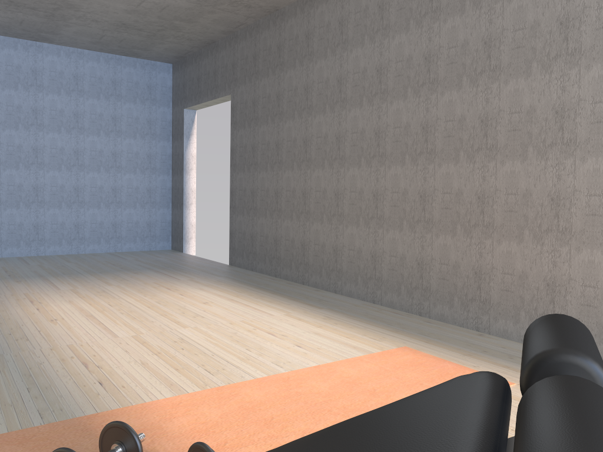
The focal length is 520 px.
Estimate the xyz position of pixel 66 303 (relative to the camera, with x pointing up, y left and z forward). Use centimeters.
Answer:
(-60, 182, 404)

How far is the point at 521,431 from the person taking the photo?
375 millimetres

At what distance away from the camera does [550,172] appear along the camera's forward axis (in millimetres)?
3034

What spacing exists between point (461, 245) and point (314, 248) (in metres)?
1.68

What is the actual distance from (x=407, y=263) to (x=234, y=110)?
3.19 meters

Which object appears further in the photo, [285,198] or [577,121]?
[285,198]

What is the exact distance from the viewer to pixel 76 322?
3483mm

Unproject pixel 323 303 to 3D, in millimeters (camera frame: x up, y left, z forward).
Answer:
(-631, -180, 4259)

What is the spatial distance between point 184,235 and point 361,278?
3.85m

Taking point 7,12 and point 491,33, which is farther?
point 7,12

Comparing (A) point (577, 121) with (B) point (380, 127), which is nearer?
(A) point (577, 121)

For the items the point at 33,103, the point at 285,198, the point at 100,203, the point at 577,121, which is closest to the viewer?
the point at 577,121

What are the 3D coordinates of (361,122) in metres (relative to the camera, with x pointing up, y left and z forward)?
(0.86, -0.50, 4.36)

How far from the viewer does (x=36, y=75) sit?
6721 millimetres

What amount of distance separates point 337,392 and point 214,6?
4.32 metres

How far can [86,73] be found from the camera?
23.2 feet

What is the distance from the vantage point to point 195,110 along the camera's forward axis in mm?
7515

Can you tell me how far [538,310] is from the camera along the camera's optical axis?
10.2ft

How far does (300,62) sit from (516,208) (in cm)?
271

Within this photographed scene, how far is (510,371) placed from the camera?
2.68 metres

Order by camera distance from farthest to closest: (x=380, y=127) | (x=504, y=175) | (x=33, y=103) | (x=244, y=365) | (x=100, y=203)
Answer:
(x=100, y=203) > (x=33, y=103) > (x=380, y=127) > (x=504, y=175) > (x=244, y=365)

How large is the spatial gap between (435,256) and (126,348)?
2157mm

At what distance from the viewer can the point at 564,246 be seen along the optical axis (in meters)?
2.98
